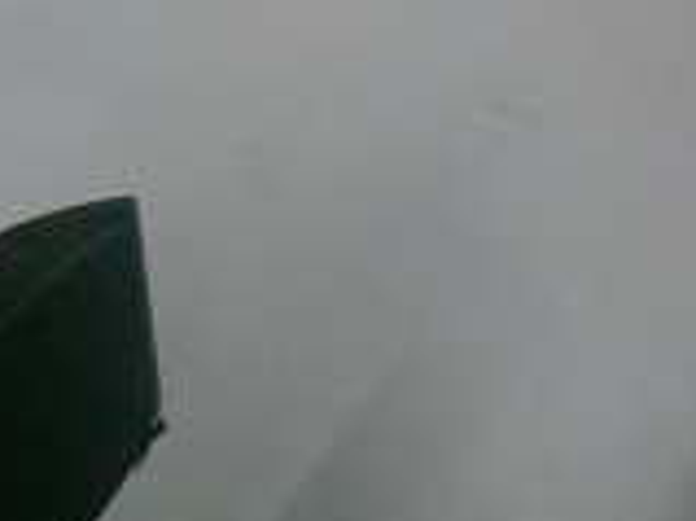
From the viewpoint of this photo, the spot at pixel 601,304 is 0.14m away.
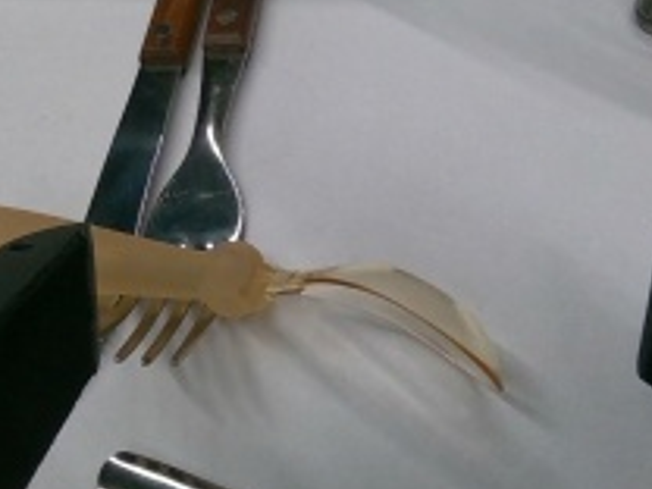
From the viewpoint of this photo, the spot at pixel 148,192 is 0.17m away.
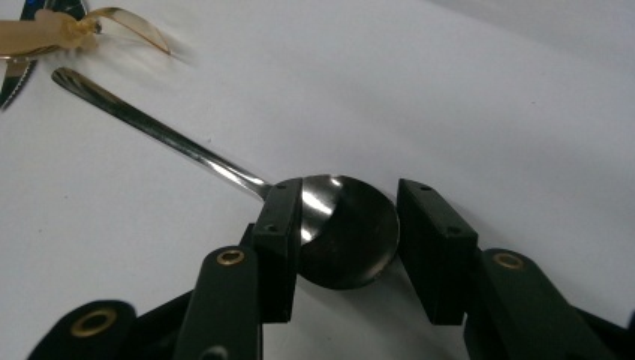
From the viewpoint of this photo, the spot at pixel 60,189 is 0.14m away.
